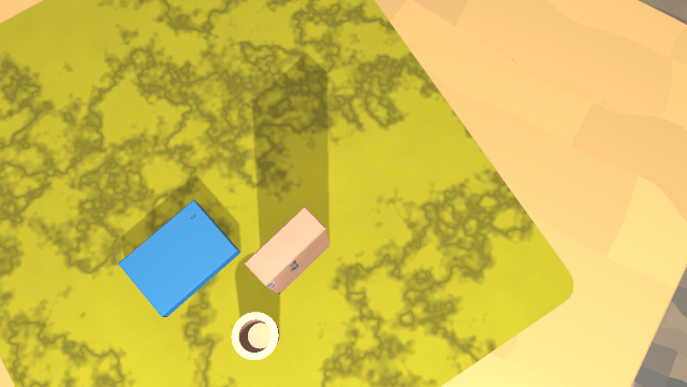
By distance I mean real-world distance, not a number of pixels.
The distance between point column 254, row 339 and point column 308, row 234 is 0.107 m.
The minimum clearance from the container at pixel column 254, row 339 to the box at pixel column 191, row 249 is 0.041 m.
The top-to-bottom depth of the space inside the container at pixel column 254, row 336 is 0.026 m.
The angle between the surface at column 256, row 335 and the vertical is 90°.
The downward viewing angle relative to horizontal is 77°.
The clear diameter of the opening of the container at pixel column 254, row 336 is 0.022 m.
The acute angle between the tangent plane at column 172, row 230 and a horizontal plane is 0°.
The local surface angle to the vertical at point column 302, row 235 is 90°.
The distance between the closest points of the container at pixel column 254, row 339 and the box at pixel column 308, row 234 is 0.016 m.
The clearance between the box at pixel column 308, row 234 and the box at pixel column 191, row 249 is 0.023 m.
